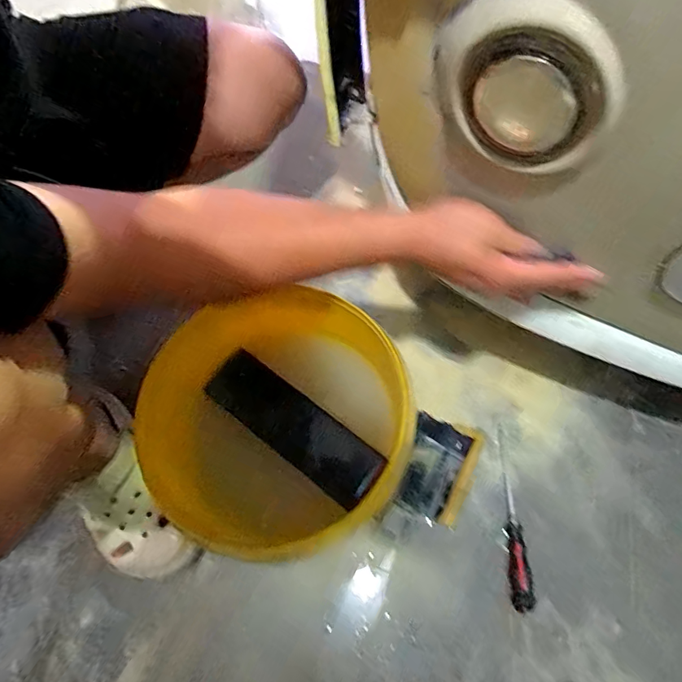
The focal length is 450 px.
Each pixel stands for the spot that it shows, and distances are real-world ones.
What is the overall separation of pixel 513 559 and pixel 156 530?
1.492 feet

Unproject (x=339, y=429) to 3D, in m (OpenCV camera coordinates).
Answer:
(0.000, 0.101, 0.515)

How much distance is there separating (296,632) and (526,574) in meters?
0.301

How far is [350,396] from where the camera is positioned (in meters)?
0.531

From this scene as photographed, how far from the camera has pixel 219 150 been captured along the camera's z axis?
1.946 feet

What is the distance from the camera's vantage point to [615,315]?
16.46 inches

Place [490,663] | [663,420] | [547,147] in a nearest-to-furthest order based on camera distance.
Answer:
[547,147] → [490,663] → [663,420]

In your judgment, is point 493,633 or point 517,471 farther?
point 517,471

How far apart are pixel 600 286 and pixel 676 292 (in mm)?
57

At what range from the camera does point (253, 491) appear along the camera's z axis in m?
0.477

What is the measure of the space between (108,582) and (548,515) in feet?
1.941

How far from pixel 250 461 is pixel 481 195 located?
359 mm

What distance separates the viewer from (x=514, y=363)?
2.224 feet

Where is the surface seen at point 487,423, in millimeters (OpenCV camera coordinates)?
(217, 121, 646)

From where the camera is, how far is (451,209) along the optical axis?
0.362 metres

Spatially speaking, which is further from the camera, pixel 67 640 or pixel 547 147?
pixel 67 640

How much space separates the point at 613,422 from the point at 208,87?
0.713 meters

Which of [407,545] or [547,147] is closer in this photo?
[547,147]

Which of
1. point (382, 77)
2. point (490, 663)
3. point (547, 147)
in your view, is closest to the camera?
point (547, 147)

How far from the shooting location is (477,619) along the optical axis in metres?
0.560

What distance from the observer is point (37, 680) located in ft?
1.879

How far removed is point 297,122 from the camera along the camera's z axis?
2.947 feet

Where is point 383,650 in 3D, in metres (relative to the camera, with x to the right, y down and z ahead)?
(0.055, 0.388, 0.568)
